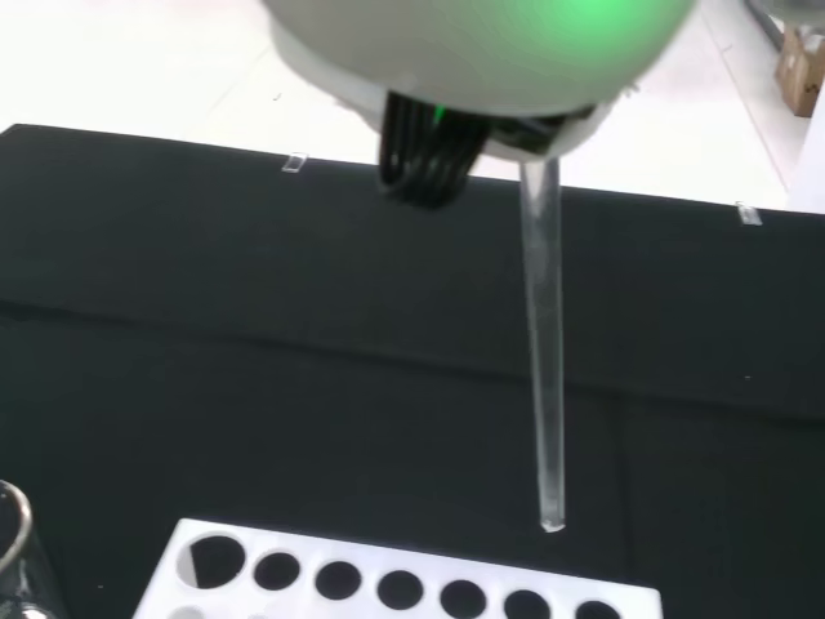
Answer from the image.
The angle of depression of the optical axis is 36 deg.
